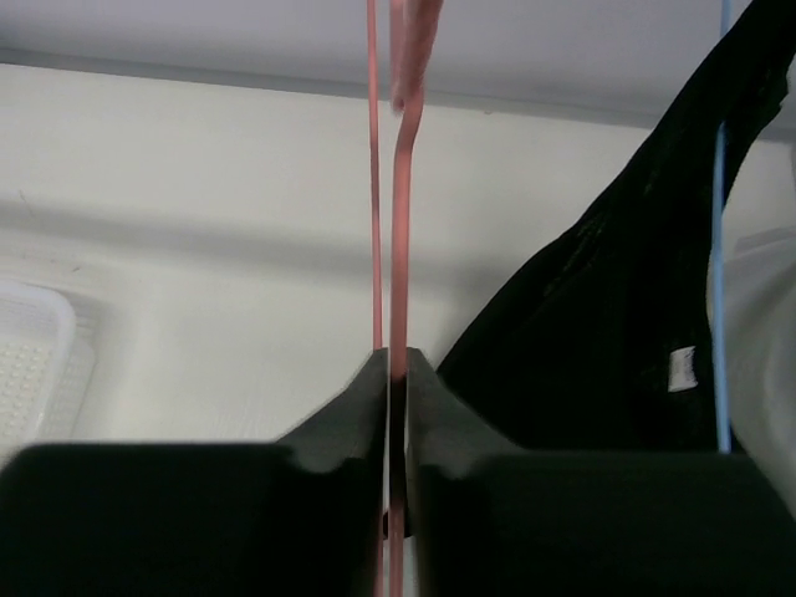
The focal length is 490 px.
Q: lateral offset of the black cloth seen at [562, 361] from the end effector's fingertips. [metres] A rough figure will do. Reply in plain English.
The horizontal offset in the image from the tool tip to the black cloth seen at [562, 361] is 0.11 m right.
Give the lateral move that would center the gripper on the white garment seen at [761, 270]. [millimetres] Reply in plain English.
Relative to the jaws, the side-to-side position of the white garment seen at [761, 270] is 250 mm right.
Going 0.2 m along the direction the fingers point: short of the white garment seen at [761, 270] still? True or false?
false
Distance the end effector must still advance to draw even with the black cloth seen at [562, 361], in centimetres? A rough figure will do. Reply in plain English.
Measured along the approach axis, the fingertips are short of the black cloth seen at [562, 361] by 10 cm.
